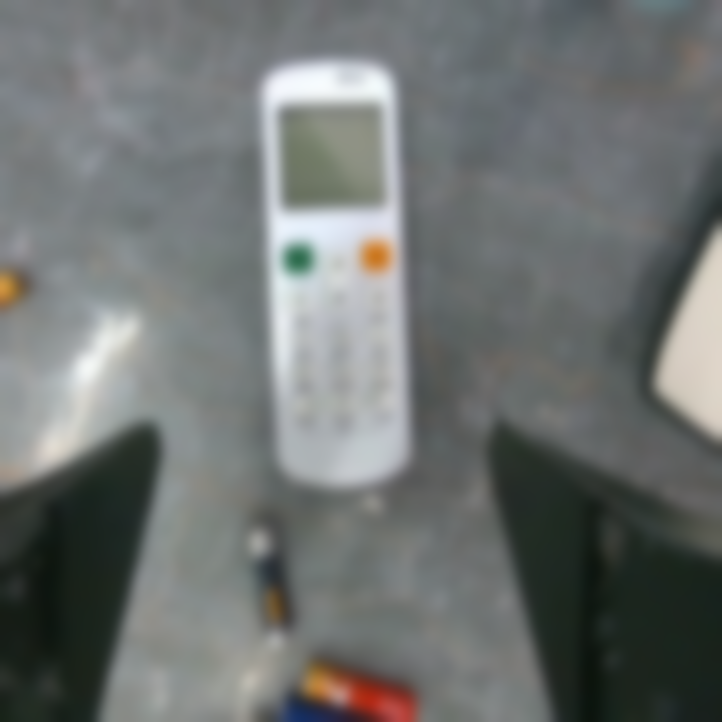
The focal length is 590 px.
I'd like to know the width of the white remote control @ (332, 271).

Approximately 4cm.

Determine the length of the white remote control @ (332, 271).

Approximately 15cm.

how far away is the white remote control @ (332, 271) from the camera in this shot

Approximately 20cm.

